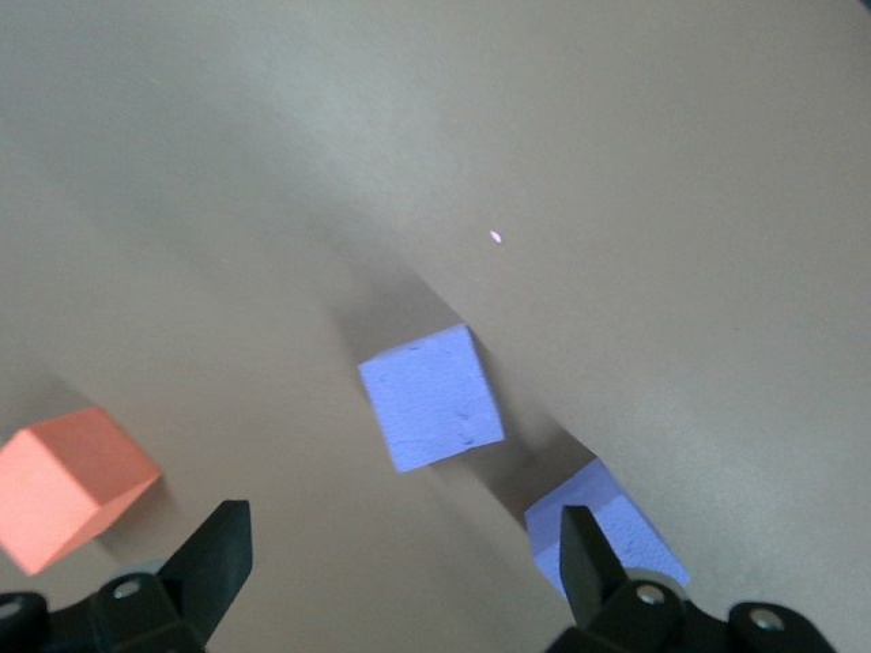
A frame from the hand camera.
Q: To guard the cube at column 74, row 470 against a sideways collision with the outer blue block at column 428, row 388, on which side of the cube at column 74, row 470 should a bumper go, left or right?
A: right
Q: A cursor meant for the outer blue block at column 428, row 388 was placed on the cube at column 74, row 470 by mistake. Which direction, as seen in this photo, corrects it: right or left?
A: right
